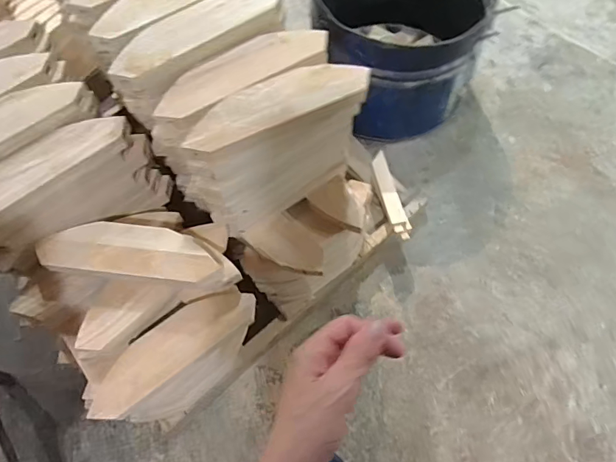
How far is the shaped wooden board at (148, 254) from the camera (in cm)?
78.9
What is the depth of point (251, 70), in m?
0.749
